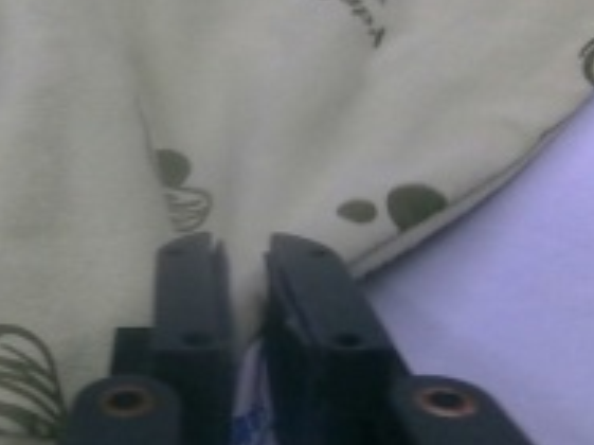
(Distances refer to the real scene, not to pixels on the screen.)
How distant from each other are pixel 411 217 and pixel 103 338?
0.196ft

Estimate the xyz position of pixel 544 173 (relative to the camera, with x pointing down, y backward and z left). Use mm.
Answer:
(-10, -150, -49)

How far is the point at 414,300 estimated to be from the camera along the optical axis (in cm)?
12.2

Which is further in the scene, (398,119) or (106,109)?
(398,119)

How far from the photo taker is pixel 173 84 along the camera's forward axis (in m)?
0.157

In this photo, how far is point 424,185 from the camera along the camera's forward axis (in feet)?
0.436

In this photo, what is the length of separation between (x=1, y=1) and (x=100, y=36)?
23 millimetres

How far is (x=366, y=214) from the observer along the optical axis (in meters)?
0.126

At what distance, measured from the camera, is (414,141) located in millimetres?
144

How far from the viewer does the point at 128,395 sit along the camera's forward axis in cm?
6.7

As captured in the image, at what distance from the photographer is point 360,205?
0.128m

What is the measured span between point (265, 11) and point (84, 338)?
10.7 centimetres

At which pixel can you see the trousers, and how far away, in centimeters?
(33,185), 10.4 centimeters

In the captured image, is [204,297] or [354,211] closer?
[204,297]

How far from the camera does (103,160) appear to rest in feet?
0.375

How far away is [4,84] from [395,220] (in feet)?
0.246

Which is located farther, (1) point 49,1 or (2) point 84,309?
(1) point 49,1

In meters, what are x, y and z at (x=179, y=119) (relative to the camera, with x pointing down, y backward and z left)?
(-0.022, -0.149, 0.026)
